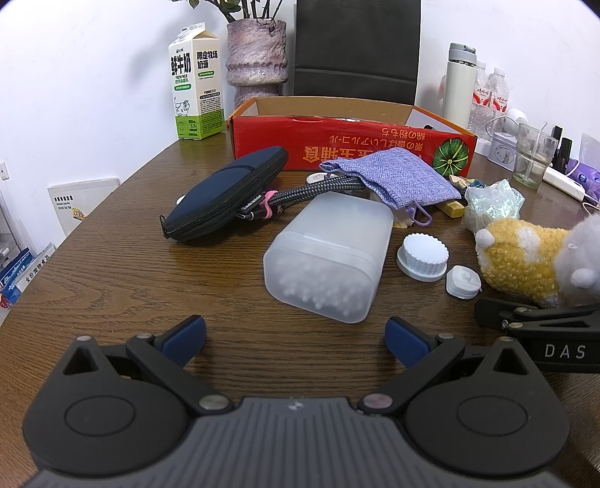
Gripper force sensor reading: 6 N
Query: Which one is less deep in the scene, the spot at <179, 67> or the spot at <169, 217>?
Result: spot at <169, 217>
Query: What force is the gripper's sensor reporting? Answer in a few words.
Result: 6 N
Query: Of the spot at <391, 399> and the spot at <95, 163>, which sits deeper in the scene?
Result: spot at <95, 163>
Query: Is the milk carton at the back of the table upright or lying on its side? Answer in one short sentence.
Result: The milk carton is standing upright.
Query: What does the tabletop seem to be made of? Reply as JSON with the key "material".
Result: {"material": "wood"}
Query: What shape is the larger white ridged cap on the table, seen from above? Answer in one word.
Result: Round
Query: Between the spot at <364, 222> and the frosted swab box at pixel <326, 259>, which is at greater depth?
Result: spot at <364, 222>
